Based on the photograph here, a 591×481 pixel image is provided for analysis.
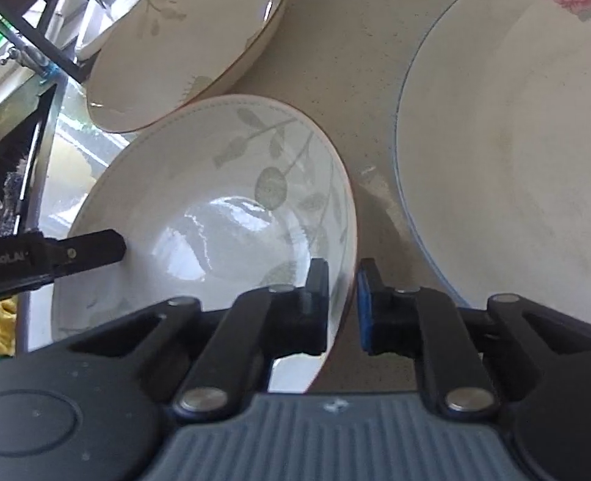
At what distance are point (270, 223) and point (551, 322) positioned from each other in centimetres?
13.6

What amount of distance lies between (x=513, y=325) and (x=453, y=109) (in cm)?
13.7

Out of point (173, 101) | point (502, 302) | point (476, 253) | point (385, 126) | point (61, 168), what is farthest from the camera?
point (61, 168)

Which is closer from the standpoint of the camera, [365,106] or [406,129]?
[406,129]

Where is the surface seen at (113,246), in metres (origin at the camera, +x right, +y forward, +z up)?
(-0.093, 0.218, -0.006)

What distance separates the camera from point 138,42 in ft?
1.142

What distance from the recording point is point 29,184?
427mm

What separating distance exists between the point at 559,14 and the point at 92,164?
1.138ft

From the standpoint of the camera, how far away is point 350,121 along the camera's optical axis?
0.775 feet

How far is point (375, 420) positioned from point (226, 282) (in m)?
0.152

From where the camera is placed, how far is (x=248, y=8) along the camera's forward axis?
1.015ft

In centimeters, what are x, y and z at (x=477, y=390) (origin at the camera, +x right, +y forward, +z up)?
(2.5, 5.9, -2.3)

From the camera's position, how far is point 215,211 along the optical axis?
0.213 metres

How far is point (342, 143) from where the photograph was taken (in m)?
0.233

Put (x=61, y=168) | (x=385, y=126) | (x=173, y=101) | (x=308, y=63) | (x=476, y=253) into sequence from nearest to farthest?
1. (x=476, y=253)
2. (x=385, y=126)
3. (x=308, y=63)
4. (x=173, y=101)
5. (x=61, y=168)

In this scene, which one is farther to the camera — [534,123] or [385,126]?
[385,126]

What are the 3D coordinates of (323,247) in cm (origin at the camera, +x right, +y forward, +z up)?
(1.1, 17.2, -0.3)

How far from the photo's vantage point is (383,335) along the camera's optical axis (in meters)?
0.095

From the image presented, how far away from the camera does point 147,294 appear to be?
0.215 meters

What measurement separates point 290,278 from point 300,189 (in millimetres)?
37

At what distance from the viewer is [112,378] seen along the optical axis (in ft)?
0.207

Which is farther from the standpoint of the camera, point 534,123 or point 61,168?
point 61,168

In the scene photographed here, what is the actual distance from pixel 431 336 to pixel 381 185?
0.477 feet
